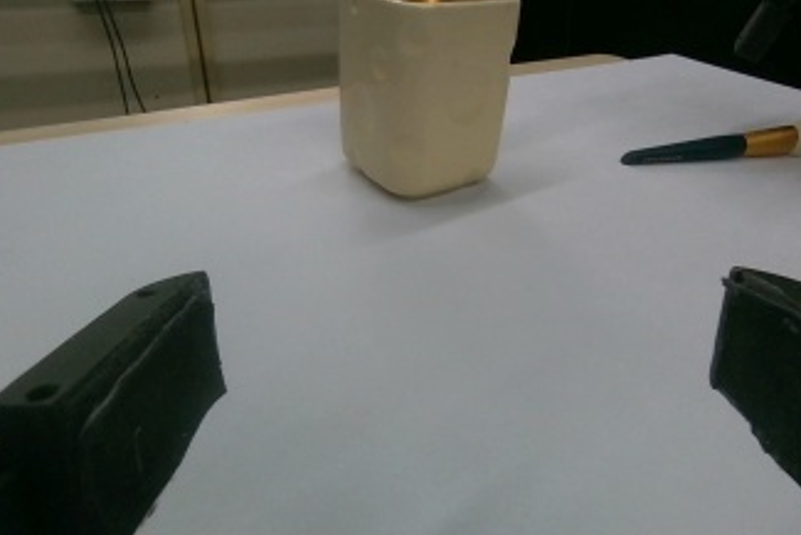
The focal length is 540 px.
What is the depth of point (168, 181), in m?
0.324
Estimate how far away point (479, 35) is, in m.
0.276
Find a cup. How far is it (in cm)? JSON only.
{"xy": [427, 80], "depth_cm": 27.3}
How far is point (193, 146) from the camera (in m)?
0.367
